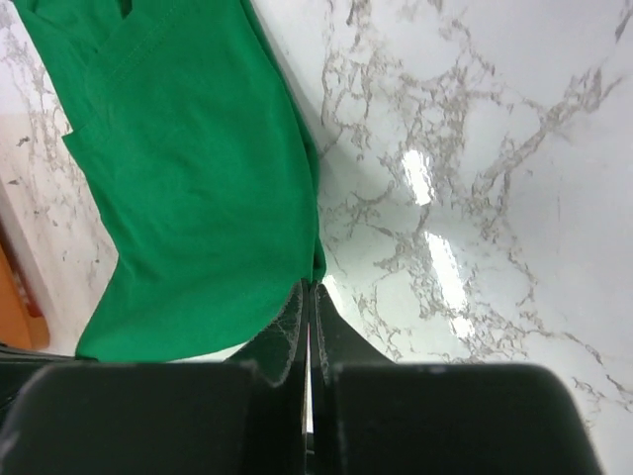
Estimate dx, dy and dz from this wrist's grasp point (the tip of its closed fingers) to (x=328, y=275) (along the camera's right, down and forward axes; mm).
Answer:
(10, 0, 73)

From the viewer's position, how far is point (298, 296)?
12.8 centimetres

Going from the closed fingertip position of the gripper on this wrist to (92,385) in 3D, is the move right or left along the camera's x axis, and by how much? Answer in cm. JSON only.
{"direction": "left", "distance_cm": 1.7}

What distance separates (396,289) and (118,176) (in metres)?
0.235

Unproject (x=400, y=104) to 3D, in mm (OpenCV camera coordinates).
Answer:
(38, -60, 171)

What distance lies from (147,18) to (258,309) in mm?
192

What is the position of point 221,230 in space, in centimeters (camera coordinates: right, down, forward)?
(-6.1, -0.5, 25.2)

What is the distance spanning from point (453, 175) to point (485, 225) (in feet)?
0.083

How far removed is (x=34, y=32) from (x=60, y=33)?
0.039m

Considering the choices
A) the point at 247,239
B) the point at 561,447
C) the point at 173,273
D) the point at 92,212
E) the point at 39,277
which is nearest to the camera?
the point at 561,447

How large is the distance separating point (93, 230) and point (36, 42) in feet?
0.536

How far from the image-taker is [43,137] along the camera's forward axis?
1.232 ft

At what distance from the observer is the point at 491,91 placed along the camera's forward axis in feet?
0.492

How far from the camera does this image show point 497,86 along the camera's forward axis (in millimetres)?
148

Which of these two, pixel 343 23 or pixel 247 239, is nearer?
pixel 343 23

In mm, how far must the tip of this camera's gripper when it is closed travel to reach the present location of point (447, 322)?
80

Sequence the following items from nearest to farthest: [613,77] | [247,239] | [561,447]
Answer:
[561,447] < [613,77] < [247,239]

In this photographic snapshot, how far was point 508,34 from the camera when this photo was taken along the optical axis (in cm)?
14.2

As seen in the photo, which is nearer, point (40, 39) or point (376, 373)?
point (376, 373)

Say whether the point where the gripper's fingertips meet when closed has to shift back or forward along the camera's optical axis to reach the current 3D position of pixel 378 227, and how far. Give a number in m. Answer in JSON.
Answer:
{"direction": "forward", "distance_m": 0.046}

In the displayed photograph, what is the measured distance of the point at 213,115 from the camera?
0.750 ft

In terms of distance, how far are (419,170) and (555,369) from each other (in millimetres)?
105

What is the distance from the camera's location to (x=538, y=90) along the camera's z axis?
5.56 inches

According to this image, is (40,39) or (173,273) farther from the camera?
(40,39)

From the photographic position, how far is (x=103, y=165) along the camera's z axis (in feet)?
1.030

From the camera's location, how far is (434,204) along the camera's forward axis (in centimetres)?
17.5

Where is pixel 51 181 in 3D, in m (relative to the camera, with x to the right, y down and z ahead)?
(-0.269, -0.058, 0.392)
